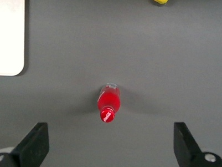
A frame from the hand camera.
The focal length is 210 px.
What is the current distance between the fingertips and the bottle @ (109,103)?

29.9 centimeters.

